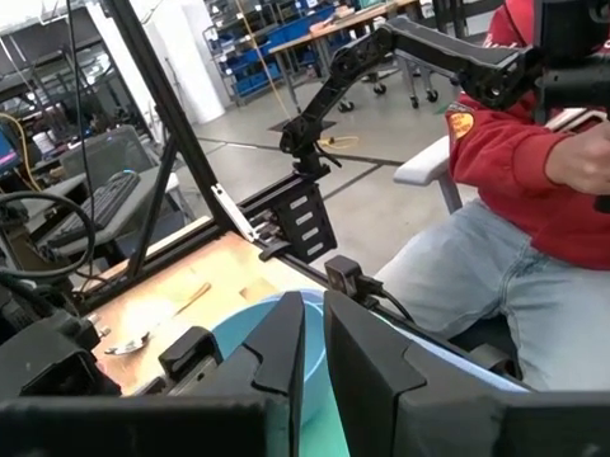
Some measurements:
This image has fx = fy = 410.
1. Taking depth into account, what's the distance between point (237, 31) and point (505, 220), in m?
5.050
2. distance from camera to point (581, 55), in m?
0.377
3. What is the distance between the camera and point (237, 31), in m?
5.019
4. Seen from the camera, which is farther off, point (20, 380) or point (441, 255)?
point (441, 255)
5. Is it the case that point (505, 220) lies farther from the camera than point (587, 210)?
Yes.
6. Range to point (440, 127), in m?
3.280
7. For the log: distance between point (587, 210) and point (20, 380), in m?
0.695
